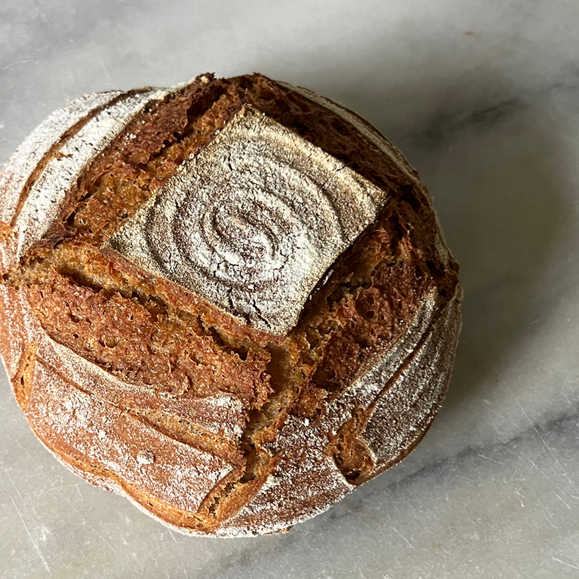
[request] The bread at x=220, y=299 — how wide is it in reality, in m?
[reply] around 0.215 m
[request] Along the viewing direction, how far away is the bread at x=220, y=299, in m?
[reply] around 0.399 m
